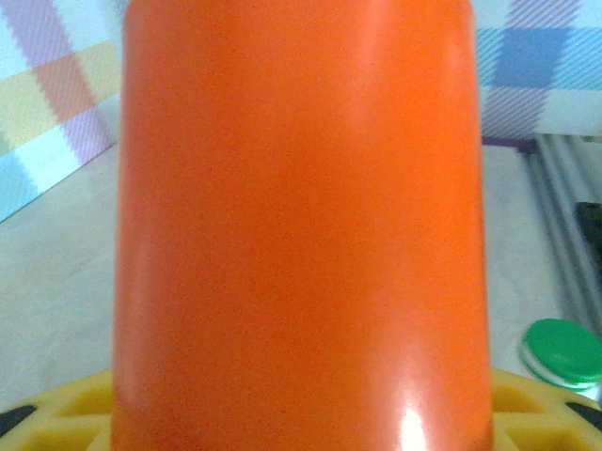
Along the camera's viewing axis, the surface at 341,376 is 4.7 cm out.
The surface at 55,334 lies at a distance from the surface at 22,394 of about 6.2 cm.
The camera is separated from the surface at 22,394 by 32.1 cm.
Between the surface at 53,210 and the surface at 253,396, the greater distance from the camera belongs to the surface at 53,210.
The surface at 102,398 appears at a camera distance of 6.9 cm.
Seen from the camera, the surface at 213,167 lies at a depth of 5.0 cm.
